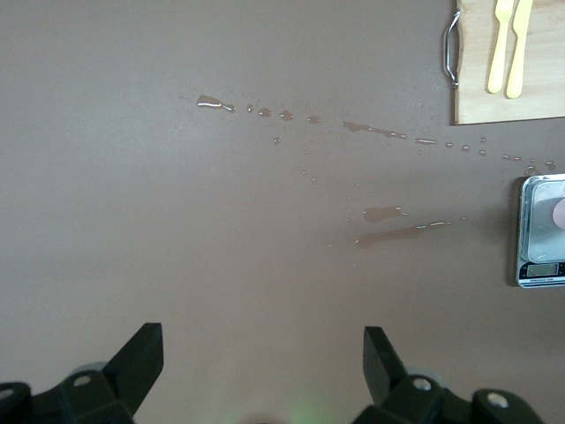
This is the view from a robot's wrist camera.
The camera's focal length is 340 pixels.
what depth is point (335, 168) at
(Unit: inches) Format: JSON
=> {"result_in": 23.3}
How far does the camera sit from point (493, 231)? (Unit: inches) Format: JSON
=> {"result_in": 24.2}
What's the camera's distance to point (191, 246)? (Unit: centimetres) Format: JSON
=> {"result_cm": 62.1}
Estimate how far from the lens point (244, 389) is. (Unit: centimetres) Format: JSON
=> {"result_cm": 68.0}
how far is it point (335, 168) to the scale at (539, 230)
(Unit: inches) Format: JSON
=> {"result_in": 14.3}
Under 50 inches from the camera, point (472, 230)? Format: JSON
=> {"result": true}
